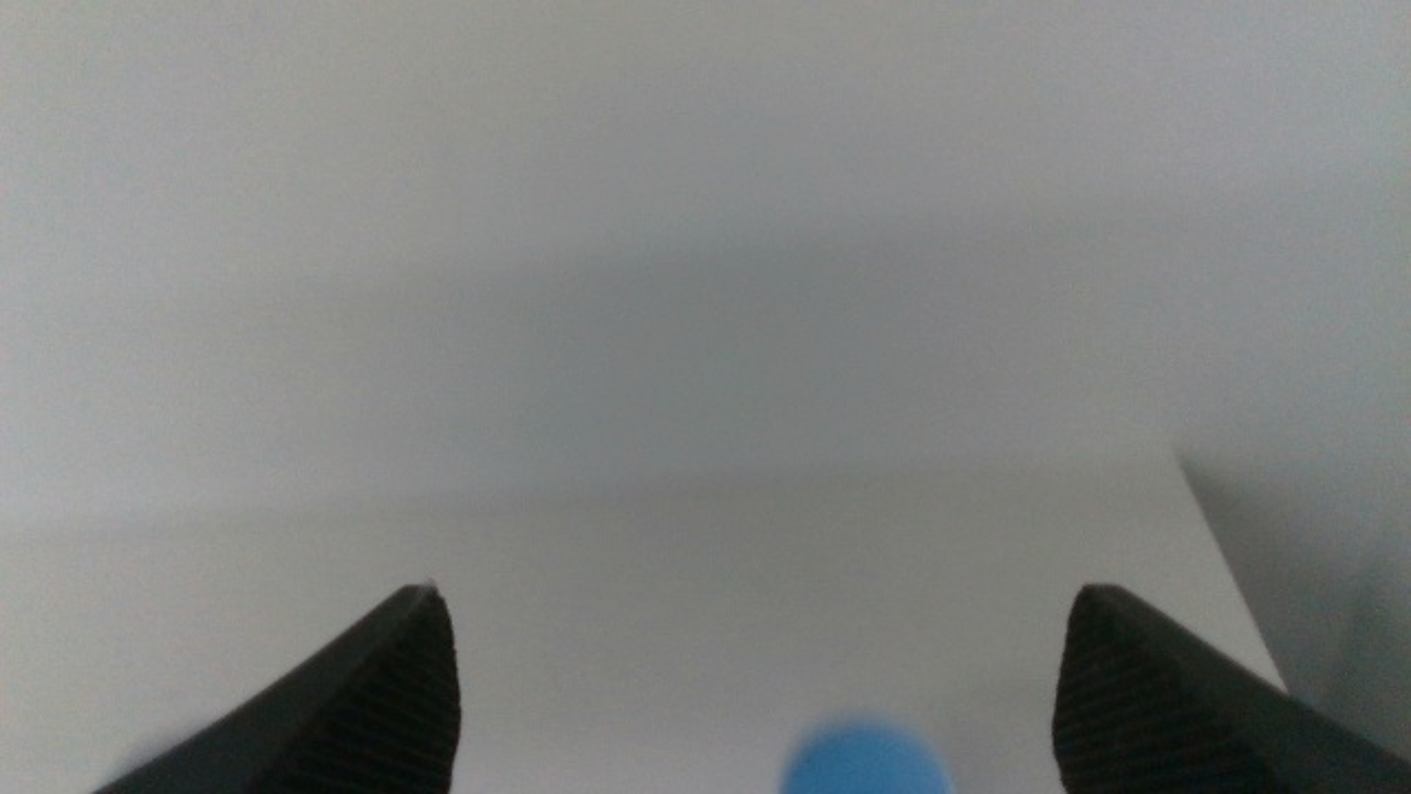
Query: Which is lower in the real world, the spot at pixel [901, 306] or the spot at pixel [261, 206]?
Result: The spot at pixel [901, 306] is lower.
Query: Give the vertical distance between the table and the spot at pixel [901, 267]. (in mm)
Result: It's 151mm up.
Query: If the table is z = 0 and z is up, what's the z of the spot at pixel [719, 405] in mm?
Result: It's 65mm up.
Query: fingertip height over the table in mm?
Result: I'd estimate 342mm.
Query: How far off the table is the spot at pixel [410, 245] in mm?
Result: Its height is 199mm.
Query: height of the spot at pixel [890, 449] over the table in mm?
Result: Its height is 19mm.
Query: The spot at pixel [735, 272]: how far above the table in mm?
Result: Its height is 159mm.
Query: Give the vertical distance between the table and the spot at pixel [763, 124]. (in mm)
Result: Its height is 244mm.
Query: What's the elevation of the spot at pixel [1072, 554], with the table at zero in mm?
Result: It's 0mm up.
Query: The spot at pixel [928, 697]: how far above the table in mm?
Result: It's 0mm up.
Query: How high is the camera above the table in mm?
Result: It's 438mm up.
